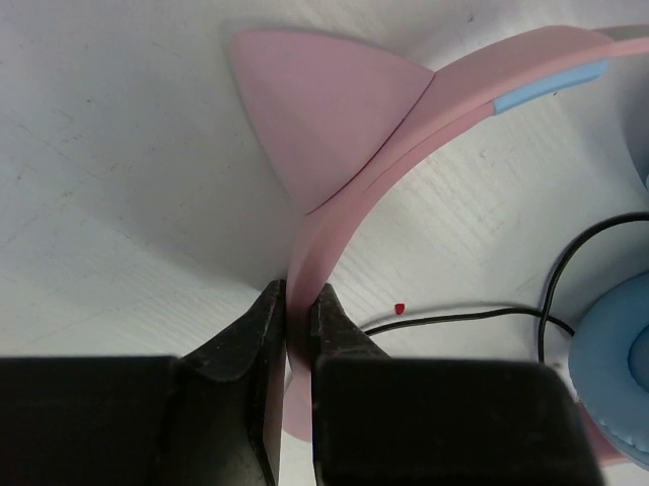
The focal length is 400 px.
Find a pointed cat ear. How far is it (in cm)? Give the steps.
Pixel: (326, 98)
Endpoints: (236, 34), (377, 150)
Size in the image = √((377 - 236)² + (150 - 34)²) = 183 px
Actual size ≈ 4.8 cm
Distance = focal length · actual size / size in the image = 400 · 4.8 / 183 = 10.5 cm
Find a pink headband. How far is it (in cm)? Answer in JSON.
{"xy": [346, 113], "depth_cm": 10.2}
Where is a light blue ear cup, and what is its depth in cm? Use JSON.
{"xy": [609, 348], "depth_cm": 17.0}
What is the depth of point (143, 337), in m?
0.156
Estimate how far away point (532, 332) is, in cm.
18.6
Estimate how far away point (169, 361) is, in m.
0.042
